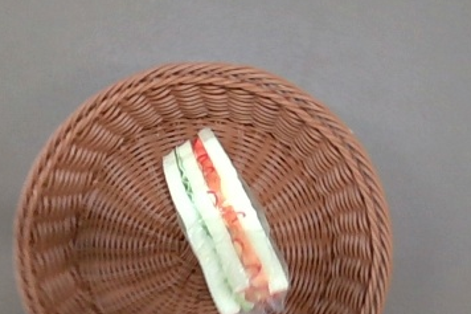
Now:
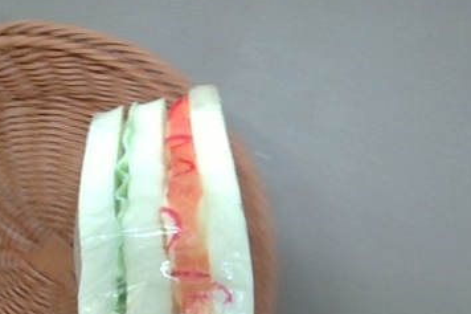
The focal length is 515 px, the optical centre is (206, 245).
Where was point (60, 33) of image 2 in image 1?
[187, 70]
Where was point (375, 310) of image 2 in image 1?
[465, 237]
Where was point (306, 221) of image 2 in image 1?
[395, 177]
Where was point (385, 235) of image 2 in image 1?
[462, 173]
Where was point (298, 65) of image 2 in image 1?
[366, 51]
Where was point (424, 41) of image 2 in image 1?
[465, 9]
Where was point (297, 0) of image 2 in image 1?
out of view
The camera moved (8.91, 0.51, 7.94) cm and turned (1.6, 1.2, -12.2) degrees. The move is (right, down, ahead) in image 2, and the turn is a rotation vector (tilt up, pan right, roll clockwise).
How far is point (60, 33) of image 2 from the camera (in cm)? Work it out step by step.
Same point in image 1: (187, 70)
Lens distortion: small
Without the rotation = (187, 70) rotated by (-1.6, -1.2, 12.2) degrees = (212, 85)
Parallax in x = 212 - 60 = 152 px
Pixels from centre = 212 - 206 = 6 px
Depth = (focal length * move right - pixels from centre * move ahead) / parallax = (515 * 8.91 - 6 * 7.94) / 152 = (4588.65 - 47.64) / 152 = 4541.01 / 152 = 29.9 cm
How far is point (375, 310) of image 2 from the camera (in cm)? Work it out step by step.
Same point in image 1: (465, 237)
Lens distortion: small
Without the rotation = (465, 237) rotated by (-1.6, -1.2, 12.2) degrees = (446, 305)
Parallax in x = 446 - 375 = 71 px
Pixels from centre = 446 - 206 = 240 px
Depth = (focal length * move right - pixels from centre * move ahead) / parallax = (515 * 8.91 - 240 * 7.94) / 71 = (4588.65 - 1905.6) / 71 = 2683.05 / 71 = 37.8 cm
